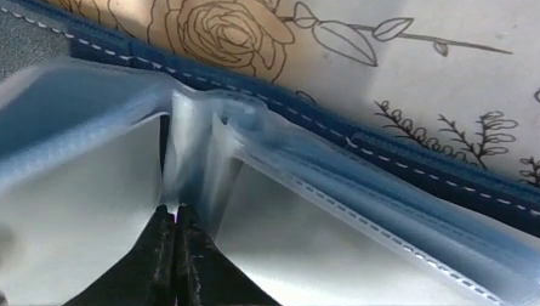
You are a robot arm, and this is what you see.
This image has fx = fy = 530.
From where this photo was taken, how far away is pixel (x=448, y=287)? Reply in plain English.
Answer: The distance from the camera to pixel (x=448, y=287) comes out to 0.100 m.
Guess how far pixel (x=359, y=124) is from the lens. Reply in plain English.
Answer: From where the picture was taken, pixel (x=359, y=124) is about 0.101 m away.
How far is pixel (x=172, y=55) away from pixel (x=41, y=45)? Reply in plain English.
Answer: The segment joining pixel (x=172, y=55) and pixel (x=41, y=45) has a length of 0.029 m.
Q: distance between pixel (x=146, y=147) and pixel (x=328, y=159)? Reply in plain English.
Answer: The Euclidean distance from pixel (x=146, y=147) to pixel (x=328, y=159) measures 0.035 m.
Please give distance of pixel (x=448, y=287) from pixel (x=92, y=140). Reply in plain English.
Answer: The distance from pixel (x=448, y=287) to pixel (x=92, y=140) is 0.069 m.
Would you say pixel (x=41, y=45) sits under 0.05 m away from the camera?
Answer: no
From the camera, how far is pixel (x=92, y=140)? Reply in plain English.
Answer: The z-distance from the camera to pixel (x=92, y=140) is 0.089 m.
